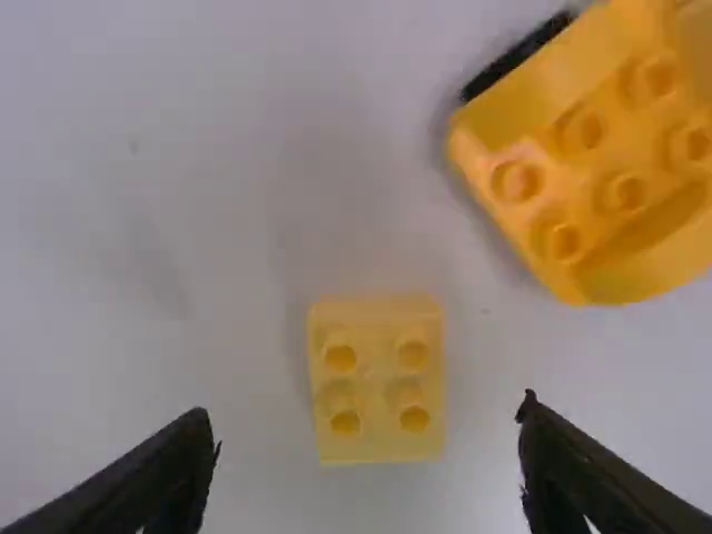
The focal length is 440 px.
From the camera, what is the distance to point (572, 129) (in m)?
0.091

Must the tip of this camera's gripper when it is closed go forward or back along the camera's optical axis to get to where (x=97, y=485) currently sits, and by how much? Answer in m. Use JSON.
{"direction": "back", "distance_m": 0.033}

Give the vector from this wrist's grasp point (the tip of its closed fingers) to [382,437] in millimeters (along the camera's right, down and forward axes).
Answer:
(4, 9, 18)

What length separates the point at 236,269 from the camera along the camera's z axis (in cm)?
12.2

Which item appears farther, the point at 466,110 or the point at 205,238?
the point at 205,238

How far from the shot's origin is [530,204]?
0.096m

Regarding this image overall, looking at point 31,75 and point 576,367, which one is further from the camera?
point 576,367

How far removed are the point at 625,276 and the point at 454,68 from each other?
6.6cm

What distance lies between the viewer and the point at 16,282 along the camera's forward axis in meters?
0.120

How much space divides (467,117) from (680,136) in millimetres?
45

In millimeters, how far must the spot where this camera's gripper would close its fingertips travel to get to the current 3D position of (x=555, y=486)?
38

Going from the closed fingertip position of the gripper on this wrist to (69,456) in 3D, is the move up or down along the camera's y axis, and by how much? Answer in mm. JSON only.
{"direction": "down", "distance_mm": 23}

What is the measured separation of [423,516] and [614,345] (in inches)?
3.25

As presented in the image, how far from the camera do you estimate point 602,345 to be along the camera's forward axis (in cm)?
13.2

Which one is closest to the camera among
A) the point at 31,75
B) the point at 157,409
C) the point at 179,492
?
the point at 179,492

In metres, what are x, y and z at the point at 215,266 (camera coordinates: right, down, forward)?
(-0.042, -0.001, 0.122)

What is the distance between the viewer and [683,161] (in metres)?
0.092

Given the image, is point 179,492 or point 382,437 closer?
point 179,492

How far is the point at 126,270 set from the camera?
0.121 meters

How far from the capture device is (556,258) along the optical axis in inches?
3.89

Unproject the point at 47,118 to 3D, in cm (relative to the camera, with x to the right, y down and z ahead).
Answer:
(-8.3, -4.0, 11.1)

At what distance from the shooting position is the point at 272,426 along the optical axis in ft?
0.438

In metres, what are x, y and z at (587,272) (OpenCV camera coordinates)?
(0.050, 0.000, 0.097)

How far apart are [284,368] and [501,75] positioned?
100mm

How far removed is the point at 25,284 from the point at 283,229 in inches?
2.93

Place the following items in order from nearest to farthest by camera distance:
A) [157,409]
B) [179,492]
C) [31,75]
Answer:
[179,492], [31,75], [157,409]
